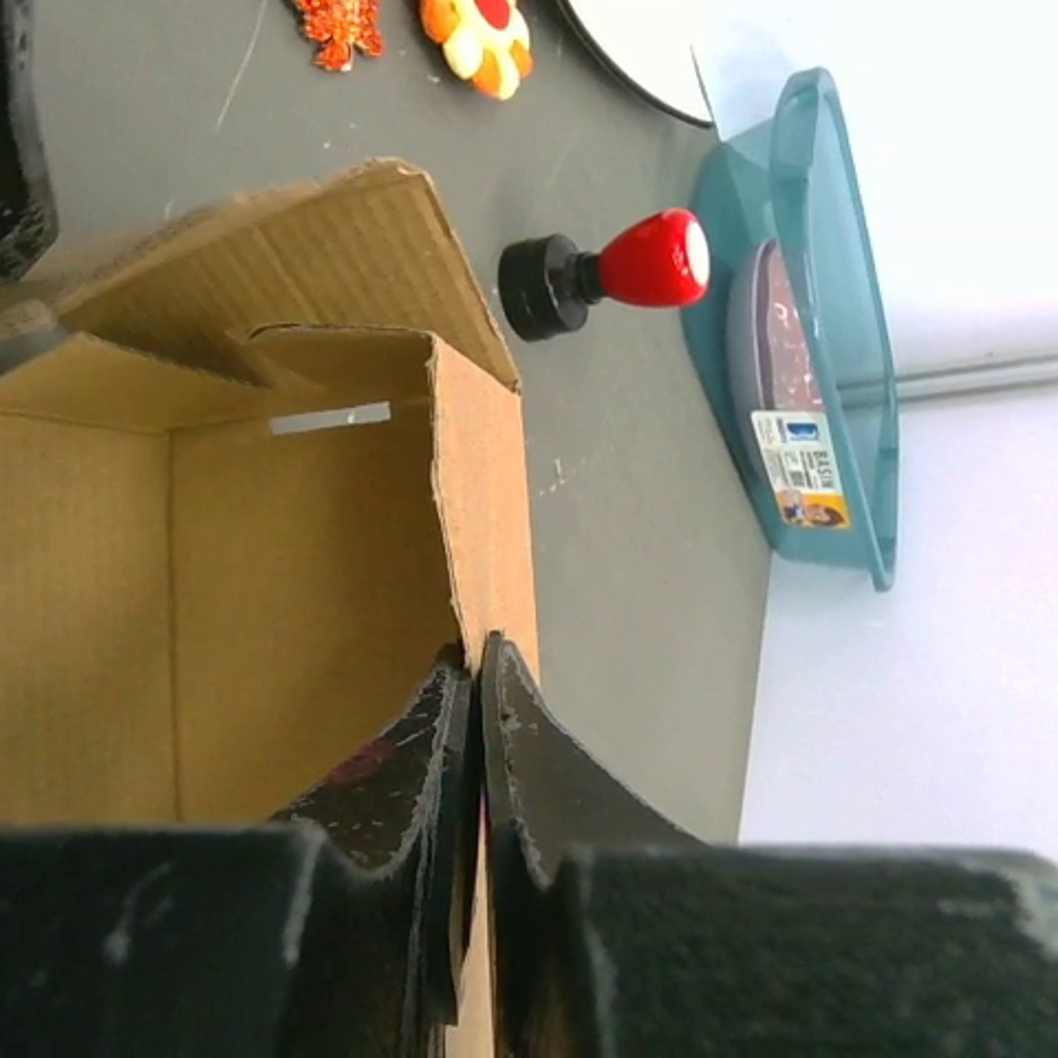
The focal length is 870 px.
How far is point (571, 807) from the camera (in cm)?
7.9
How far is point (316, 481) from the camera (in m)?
0.191
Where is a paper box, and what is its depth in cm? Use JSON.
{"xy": [111, 589], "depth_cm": 18.7}
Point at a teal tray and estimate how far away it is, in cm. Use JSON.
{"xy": [781, 181], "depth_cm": 49.0}
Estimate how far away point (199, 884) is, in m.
0.032
